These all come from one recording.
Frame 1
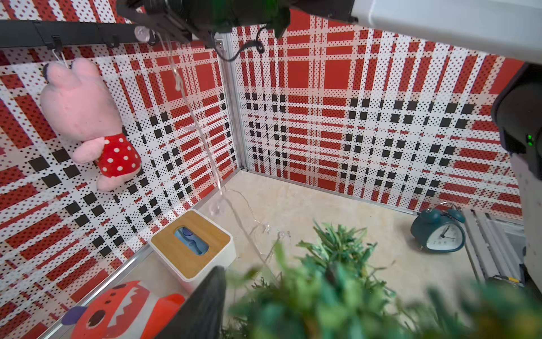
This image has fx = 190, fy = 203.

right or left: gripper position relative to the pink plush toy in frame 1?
Right
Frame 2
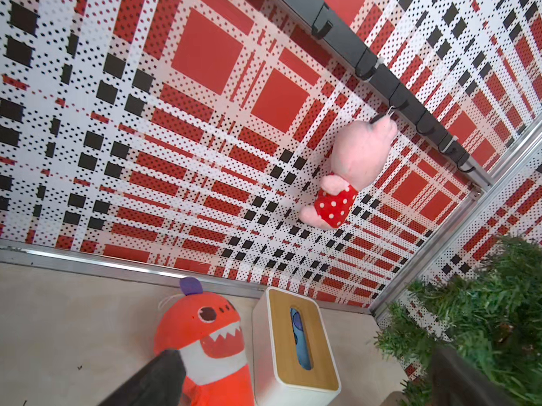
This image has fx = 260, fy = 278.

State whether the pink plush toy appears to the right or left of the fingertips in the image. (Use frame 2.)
Right
